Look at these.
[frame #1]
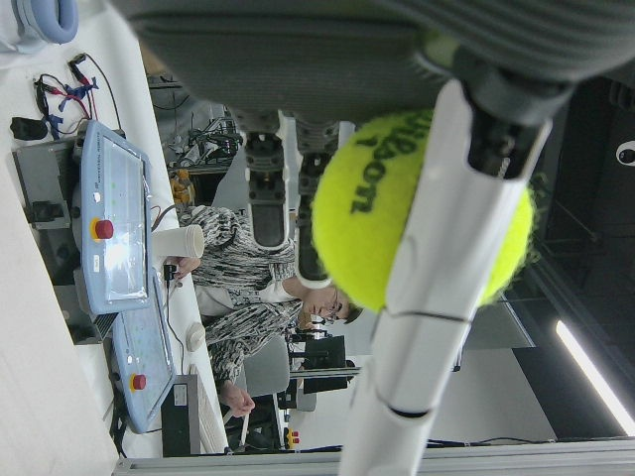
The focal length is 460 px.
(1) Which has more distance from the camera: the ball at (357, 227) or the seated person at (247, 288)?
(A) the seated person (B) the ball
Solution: A
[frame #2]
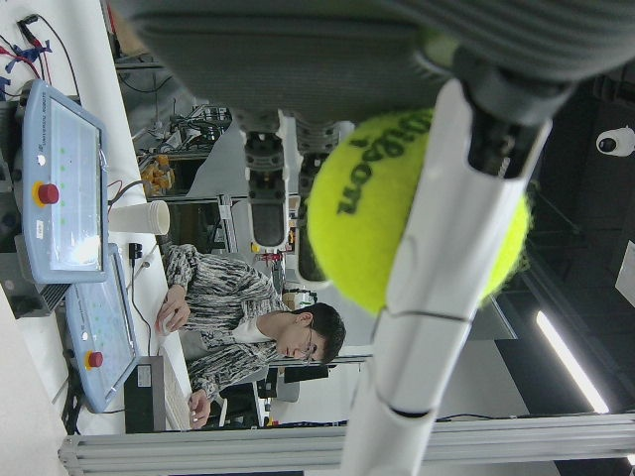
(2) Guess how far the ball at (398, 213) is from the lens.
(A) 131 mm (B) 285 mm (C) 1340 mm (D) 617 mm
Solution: A
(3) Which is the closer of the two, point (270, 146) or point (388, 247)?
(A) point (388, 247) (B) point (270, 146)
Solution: A
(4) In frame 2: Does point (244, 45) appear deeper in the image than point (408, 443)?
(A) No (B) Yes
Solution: A
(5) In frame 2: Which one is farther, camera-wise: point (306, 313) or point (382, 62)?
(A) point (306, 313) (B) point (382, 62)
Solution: A
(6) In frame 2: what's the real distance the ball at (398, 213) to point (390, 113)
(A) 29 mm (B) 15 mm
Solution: A
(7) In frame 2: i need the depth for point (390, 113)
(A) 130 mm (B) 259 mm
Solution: A
